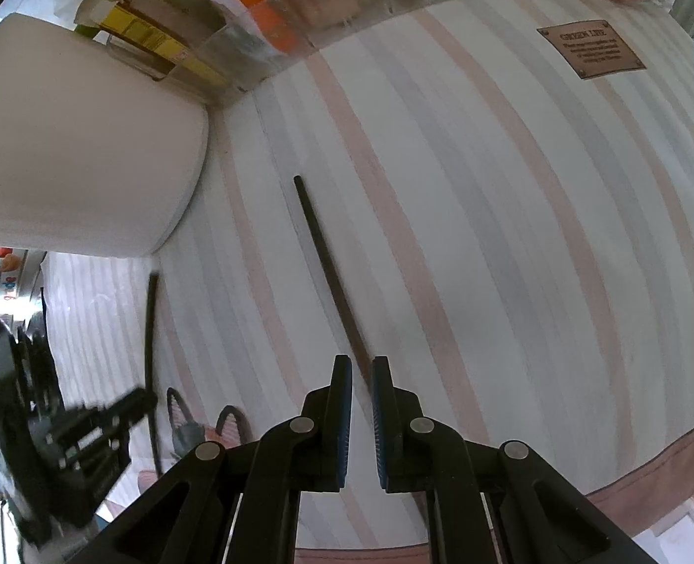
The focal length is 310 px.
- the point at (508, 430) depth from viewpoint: 13.5 cm
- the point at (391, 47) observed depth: 16.1 cm
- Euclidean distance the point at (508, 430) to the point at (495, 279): 8.3 cm
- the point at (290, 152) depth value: 18.6 cm
